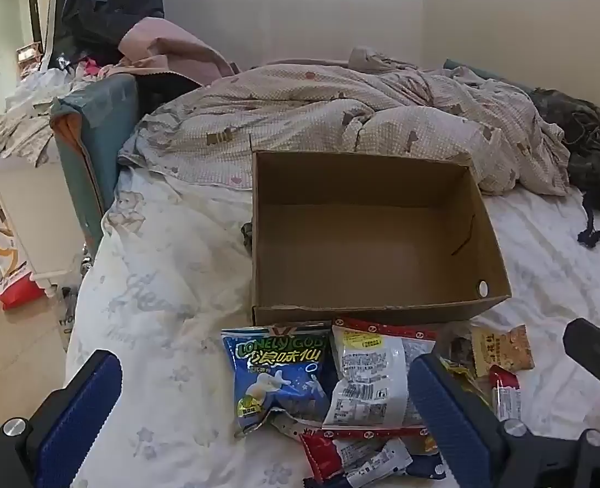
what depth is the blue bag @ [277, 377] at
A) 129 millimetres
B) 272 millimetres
B
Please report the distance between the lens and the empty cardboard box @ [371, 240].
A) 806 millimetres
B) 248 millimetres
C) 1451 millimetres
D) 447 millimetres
D
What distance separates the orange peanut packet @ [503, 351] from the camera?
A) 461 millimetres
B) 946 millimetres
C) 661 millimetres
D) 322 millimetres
D
